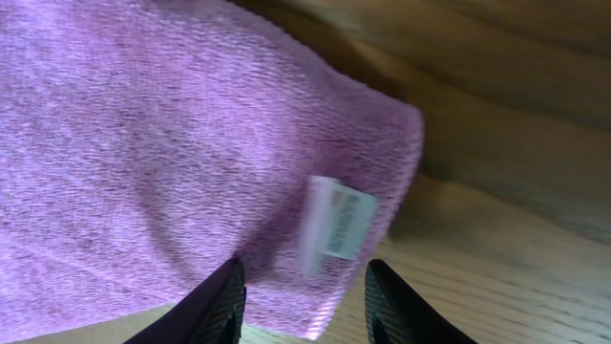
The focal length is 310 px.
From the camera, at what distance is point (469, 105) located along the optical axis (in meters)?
0.085

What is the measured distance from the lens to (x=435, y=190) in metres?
0.095

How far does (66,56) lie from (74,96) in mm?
12

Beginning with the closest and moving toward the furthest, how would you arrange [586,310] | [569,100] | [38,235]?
[569,100] → [586,310] → [38,235]

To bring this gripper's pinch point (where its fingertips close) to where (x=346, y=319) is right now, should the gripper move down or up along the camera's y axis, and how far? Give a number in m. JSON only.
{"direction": "down", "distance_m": 0.024}

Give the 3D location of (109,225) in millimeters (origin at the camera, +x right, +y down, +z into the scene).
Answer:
(-71, 20, 113)

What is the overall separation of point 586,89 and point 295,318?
108mm

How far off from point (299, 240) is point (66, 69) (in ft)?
0.304

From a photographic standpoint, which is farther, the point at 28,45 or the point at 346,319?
the point at 346,319

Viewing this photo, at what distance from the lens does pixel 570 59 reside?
2.99 inches

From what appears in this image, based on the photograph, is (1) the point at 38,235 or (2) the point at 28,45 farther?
(1) the point at 38,235

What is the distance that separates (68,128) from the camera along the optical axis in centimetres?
10.7

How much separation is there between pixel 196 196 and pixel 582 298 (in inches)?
5.08

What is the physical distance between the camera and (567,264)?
0.313 ft

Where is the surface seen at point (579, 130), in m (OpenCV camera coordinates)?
(0.073, -0.011, 0.081)

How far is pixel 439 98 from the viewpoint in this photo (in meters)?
0.085

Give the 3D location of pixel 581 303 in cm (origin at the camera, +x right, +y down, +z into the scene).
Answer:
(9.0, 4.3, 9.9)

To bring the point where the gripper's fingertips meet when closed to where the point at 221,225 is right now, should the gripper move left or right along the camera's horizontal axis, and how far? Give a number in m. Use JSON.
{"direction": "left", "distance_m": 0.027}

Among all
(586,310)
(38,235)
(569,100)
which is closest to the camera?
(569,100)

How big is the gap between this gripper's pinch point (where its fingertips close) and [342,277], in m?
0.014

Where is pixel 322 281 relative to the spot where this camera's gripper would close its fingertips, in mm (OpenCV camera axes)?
(7, 2, 7)

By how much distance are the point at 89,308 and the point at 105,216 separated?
0.175 feet

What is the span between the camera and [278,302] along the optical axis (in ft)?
0.348

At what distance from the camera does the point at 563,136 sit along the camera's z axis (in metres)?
0.082

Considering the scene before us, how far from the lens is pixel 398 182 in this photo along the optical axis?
89 mm

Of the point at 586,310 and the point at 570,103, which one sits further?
the point at 586,310
